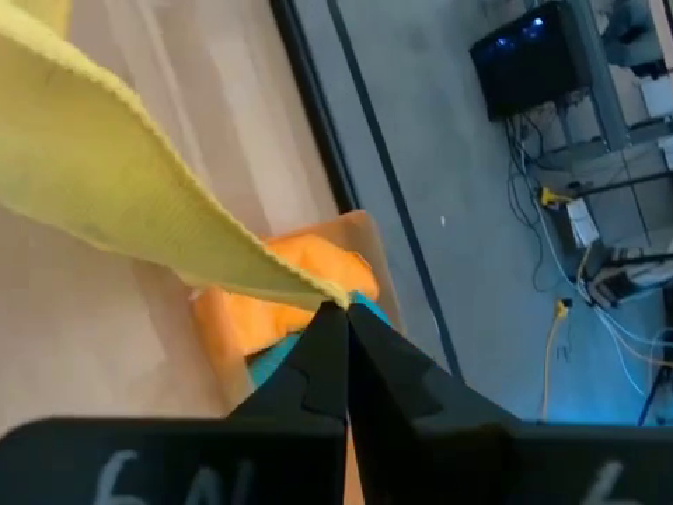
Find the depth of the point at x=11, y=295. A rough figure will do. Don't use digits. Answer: eleven inches
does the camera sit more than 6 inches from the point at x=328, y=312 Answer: nope
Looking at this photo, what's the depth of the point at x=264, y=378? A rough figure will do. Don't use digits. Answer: fourteen inches
